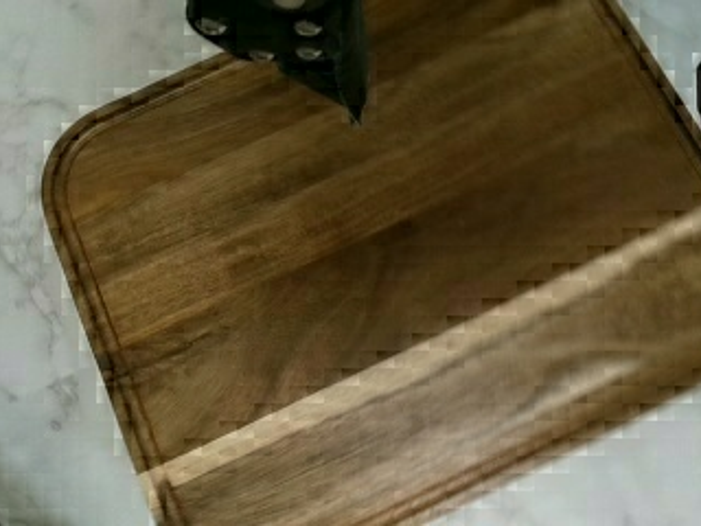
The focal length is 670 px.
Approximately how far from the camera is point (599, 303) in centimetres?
39.6

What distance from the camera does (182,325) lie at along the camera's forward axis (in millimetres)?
411

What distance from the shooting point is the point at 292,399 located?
1.301 feet

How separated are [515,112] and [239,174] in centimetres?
17.9

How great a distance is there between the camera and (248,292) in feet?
1.354

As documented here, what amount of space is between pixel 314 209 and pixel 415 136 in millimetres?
79

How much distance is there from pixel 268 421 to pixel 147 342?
86 millimetres

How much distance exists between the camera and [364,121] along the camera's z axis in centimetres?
43.2

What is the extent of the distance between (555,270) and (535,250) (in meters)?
0.017

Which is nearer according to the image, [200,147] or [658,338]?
[658,338]

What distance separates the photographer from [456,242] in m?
0.410

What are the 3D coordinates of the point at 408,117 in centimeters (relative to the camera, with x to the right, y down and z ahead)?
(3.7, -9.3, 43.0)

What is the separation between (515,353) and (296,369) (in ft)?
0.424

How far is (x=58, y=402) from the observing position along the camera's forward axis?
42.1 cm

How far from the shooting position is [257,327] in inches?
16.04

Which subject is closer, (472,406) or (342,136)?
(472,406)

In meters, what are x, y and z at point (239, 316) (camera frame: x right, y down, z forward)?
(-0.066, 0.032, 0.410)

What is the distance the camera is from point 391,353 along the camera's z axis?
1.307 ft

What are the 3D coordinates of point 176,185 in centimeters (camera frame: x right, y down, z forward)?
(-10.8, -4.9, 43.1)

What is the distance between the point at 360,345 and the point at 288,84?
0.175 metres
